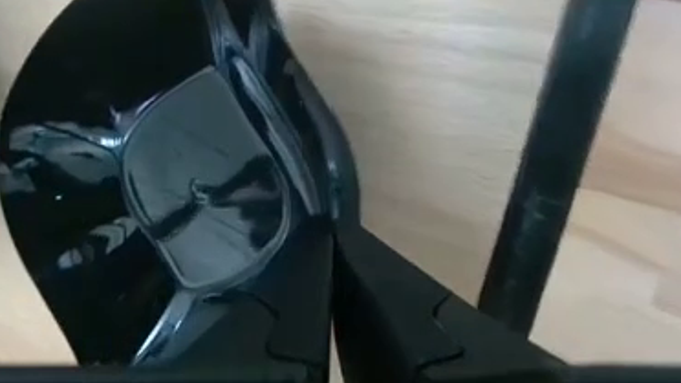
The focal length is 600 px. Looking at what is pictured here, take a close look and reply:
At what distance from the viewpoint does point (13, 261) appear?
227mm

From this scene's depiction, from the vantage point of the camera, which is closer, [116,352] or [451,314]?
[451,314]

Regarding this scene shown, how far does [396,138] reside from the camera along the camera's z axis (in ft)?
0.54

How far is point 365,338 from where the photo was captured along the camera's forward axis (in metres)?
0.08

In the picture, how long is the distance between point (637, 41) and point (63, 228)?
0.836 ft

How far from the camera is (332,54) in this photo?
16.6cm

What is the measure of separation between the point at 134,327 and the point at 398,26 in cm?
10.1

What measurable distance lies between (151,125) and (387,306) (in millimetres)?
73

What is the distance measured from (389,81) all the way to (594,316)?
7.61 inches

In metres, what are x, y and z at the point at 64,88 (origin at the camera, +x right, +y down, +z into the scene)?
(-0.062, -0.023, 0.126)

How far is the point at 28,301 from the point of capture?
0.23 meters

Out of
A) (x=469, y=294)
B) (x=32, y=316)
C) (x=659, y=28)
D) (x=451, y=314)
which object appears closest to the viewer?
(x=451, y=314)

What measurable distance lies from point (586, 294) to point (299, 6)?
209mm

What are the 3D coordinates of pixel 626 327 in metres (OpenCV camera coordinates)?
(0.131, 0.062, 0.294)

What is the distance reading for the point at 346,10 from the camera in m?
0.16

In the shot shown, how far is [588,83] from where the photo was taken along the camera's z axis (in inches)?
4.50

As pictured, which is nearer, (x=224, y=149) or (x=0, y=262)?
(x=224, y=149)

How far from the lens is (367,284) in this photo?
0.08 metres

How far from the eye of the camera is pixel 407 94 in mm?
161

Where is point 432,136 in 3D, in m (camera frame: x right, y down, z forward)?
(0.024, -0.015, 0.160)

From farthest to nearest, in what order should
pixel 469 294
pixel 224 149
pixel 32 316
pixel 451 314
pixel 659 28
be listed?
pixel 659 28, pixel 32 316, pixel 469 294, pixel 224 149, pixel 451 314

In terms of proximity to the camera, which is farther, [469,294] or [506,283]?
[469,294]
